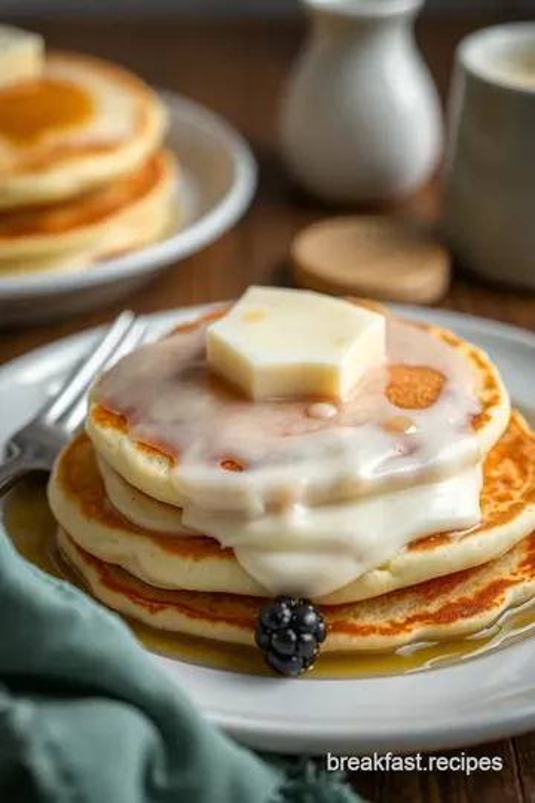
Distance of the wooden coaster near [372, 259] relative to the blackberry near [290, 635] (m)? About 0.321 metres.
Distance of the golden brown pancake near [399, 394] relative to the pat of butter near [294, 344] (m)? About 0.033 metres.
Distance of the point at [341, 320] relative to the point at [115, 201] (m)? About 0.237 metres.
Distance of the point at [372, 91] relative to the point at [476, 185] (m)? About 0.094 metres.
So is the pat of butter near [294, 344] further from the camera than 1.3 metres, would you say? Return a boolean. False
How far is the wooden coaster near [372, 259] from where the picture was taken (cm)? Its depth is about 82.3 centimetres.
